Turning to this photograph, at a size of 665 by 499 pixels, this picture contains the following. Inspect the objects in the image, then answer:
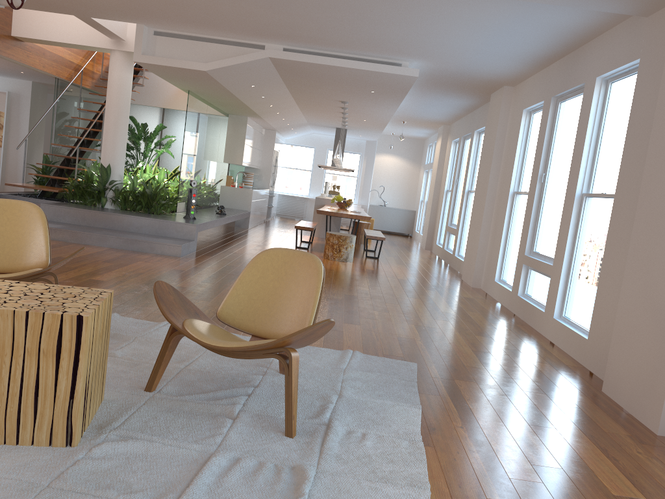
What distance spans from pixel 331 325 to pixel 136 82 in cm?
1003

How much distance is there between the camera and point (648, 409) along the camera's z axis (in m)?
3.29

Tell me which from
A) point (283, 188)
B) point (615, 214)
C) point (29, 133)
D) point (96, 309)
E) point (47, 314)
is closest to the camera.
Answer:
point (47, 314)

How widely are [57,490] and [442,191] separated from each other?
35.5ft

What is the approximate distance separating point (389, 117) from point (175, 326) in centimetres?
890

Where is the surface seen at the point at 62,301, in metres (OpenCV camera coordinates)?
(-1.08, 0.21, 2.30)

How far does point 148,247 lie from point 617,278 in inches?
205

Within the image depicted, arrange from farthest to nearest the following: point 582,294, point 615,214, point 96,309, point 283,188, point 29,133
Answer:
point 283,188 > point 29,133 > point 582,294 > point 615,214 > point 96,309

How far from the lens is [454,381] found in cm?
363

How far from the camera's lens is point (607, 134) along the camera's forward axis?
4857 mm

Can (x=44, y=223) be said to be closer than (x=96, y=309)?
No

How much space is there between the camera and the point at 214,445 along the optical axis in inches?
92.0

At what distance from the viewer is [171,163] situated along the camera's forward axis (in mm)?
12513

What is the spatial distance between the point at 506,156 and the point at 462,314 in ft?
8.64

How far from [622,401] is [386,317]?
2.14 metres

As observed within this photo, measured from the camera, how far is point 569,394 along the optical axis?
12.1 feet

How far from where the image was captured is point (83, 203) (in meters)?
8.72

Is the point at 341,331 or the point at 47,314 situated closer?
the point at 47,314

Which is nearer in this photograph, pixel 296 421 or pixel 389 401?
pixel 296 421

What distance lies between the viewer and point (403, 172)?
53.4ft

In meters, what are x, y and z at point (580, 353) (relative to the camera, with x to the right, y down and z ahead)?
(1.95, 0.81, 4.53)

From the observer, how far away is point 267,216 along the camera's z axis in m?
14.7

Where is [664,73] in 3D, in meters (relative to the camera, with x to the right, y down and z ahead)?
(2.08, -1.10, 3.60)
